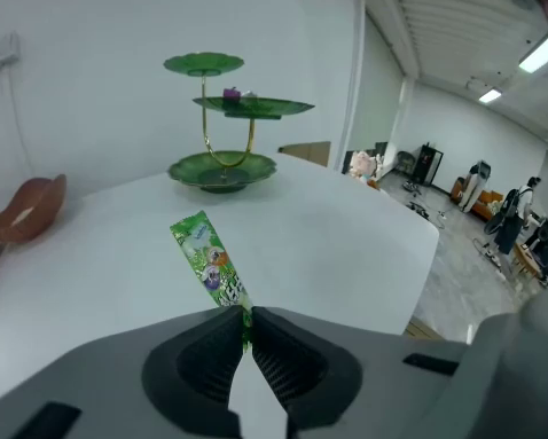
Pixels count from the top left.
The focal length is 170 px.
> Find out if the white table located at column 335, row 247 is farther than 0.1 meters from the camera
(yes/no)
Yes.
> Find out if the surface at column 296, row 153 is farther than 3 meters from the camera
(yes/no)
No.
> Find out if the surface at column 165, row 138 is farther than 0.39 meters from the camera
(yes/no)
Yes.
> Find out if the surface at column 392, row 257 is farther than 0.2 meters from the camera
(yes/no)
Yes.
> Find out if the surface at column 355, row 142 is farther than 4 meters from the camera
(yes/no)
No.
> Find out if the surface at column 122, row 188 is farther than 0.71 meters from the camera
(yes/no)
No.
